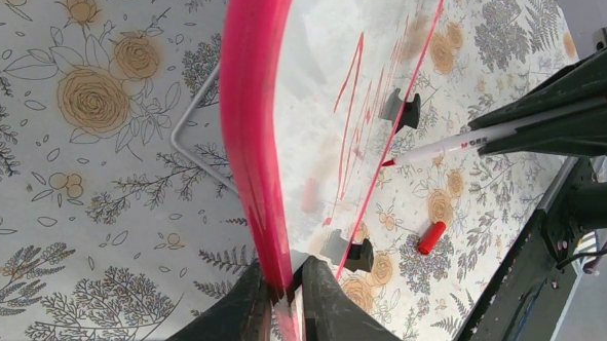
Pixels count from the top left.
Query: Suppose the gripper grabbed at its current spot and missed the red cap located at x=432, y=235; from the camera's view, was the red cap located at x=432, y=235 to the right or left of the miss?
[A] left
[B] right
Result: [B]
Query: To centre the red cap located at x=432, y=235 by trimming the frame, which side should I trim, right or left?
[A] left
[B] right
Result: [A]
Query: Which direction should the marker located at x=469, y=140 be pushed, toward the camera or away from the camera, so it ends up the same distance from the lens as the red cap located at x=432, y=235?
[A] away from the camera
[B] toward the camera
Result: [A]
Query: If the image is revealed gradually from the bottom up, which of the red cap located at x=432, y=235 or the marker located at x=469, y=140 appears last?
[A] the marker
[B] the red cap
Result: [A]
Query: Switching sharp focus from the red cap located at x=432, y=235 to the marker located at x=469, y=140, should the focus distance move farther or nearer?
[A] farther
[B] nearer
Result: [B]
